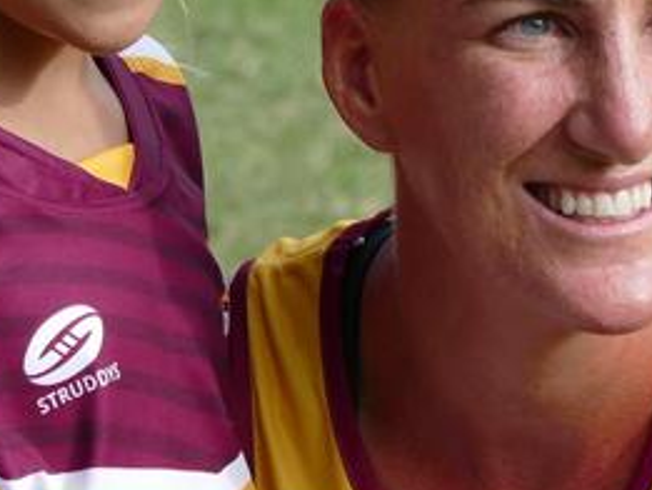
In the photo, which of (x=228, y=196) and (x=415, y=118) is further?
(x=228, y=196)

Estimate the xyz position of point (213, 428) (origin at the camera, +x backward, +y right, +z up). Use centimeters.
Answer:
(-295, -11, -18)

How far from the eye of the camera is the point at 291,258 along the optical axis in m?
3.15

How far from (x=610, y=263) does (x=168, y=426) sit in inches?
18.9

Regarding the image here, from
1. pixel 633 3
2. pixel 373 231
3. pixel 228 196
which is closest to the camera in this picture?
pixel 633 3

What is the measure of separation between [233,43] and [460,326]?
4182 millimetres

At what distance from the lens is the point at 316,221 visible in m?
5.92

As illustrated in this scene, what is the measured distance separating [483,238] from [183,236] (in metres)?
0.39

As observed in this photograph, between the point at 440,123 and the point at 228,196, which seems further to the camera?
the point at 228,196

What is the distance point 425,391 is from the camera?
2.97 m

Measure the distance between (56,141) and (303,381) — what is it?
0.34m

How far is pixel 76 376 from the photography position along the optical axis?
284 centimetres

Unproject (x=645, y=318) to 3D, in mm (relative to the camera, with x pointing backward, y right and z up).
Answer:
(-2711, 285, -66)

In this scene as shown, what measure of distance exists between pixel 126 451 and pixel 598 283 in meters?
0.48

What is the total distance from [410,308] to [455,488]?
179mm

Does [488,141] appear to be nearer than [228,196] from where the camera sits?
Yes

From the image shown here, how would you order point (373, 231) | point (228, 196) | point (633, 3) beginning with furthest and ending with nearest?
point (228, 196)
point (373, 231)
point (633, 3)

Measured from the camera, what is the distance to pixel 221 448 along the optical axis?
295cm

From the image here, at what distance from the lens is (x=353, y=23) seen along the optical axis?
2.89 meters

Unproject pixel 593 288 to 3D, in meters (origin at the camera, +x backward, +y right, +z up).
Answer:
(-2.71, 0.24, -0.04)

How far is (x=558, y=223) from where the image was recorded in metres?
2.70

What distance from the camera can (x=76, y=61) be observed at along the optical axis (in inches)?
120

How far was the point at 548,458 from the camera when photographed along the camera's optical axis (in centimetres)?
291
